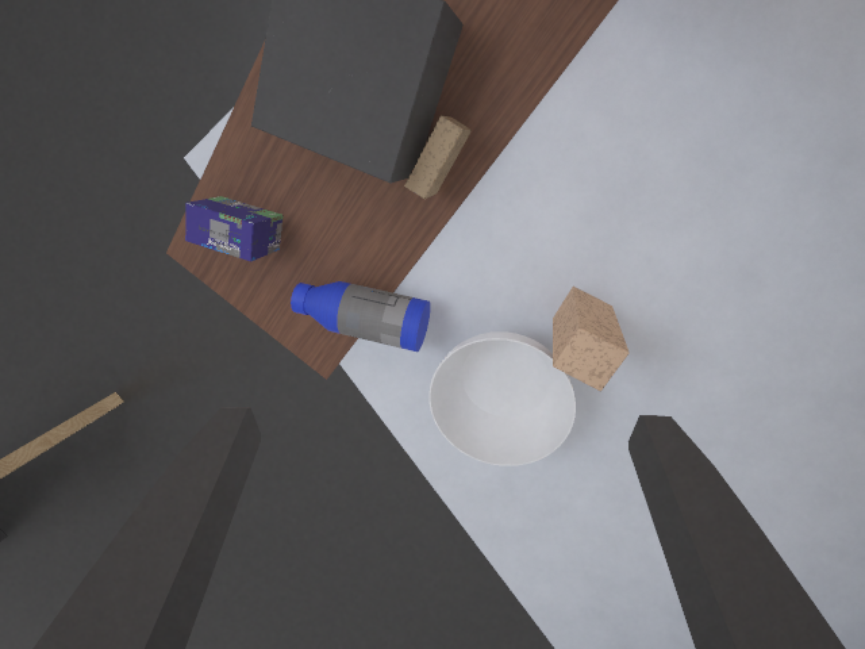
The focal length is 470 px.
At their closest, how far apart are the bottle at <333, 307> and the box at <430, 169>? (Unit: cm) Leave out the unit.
9.5

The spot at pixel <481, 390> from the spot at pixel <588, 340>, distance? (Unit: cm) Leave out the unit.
16.9

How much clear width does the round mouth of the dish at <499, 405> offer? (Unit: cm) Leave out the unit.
12.9

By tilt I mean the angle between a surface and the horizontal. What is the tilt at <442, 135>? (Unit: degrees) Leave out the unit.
0

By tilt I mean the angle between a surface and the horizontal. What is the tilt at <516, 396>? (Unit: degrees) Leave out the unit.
0

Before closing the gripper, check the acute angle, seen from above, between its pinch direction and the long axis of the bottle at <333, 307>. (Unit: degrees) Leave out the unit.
8

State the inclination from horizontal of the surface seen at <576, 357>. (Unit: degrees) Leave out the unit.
0

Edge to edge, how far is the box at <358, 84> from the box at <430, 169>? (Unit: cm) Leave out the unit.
0.5

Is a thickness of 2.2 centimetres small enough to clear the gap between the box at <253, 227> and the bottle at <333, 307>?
Yes

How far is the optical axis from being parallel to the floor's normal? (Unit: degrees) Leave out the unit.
25

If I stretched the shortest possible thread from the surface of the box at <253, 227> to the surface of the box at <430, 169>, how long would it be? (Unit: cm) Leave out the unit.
14.2

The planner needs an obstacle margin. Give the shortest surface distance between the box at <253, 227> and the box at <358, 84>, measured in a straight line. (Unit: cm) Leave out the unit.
8.2

